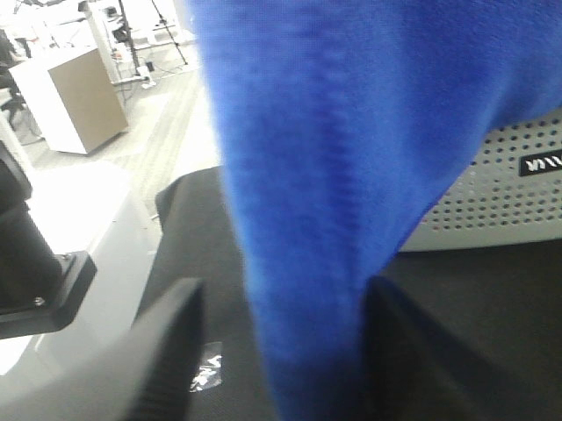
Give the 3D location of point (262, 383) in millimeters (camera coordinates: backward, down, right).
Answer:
(-372, 159, -16)

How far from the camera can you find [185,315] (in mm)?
99

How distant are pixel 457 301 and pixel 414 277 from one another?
0.05 metres

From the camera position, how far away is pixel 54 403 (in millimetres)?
64

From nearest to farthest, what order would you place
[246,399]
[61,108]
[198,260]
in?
1. [246,399]
2. [198,260]
3. [61,108]

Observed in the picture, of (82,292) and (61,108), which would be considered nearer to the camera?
(82,292)

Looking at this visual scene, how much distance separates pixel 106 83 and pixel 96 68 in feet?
0.35

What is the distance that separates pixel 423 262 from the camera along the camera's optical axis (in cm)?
45.5

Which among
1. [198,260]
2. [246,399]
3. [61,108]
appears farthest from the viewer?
[61,108]

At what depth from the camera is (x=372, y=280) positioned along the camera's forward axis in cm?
11.3

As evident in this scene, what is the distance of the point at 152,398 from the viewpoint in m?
0.08

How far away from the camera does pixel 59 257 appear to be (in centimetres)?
50.8

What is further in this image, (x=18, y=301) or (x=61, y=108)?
(x=61, y=108)

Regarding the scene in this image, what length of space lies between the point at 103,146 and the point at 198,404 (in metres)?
2.65

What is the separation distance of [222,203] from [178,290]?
0.47 metres

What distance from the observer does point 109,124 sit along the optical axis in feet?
9.15

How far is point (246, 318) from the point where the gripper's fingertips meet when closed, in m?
0.32

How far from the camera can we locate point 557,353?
0.35 meters

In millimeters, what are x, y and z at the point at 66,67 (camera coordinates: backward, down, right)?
(-2491, -722, -1206)

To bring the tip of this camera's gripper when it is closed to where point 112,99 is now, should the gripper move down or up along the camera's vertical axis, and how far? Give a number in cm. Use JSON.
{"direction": "up", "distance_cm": 63.5}

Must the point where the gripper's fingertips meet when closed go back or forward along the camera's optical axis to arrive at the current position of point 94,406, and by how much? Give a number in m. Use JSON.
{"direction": "back", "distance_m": 0.057}

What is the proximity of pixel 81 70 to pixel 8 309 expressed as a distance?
8.058 feet

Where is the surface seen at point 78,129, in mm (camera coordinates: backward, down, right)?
(-2613, -390, -1195)

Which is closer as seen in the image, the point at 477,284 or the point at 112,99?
the point at 477,284

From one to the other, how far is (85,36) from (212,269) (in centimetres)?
361.1

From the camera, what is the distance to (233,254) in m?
0.50

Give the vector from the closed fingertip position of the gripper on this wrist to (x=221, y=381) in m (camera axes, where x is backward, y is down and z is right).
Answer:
(-0.258, 0.129, -0.051)
